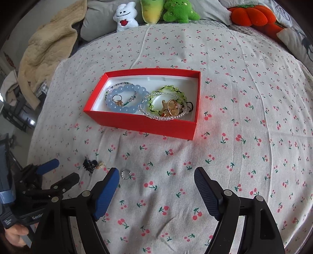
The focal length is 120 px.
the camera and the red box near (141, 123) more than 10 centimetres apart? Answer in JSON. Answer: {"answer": true}
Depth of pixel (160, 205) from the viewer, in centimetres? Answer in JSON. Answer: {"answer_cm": 14.5}
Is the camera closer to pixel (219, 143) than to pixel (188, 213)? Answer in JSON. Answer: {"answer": false}
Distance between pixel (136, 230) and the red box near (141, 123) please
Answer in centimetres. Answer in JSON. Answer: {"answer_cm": 15.6}
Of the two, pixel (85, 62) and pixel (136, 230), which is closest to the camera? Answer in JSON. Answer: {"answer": "pixel (136, 230)"}
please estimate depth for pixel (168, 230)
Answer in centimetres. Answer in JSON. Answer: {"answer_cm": 12.2}
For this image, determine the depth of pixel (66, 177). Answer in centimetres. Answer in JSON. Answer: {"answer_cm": 13.3}
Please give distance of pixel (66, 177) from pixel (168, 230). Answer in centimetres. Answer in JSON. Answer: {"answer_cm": 16.1}
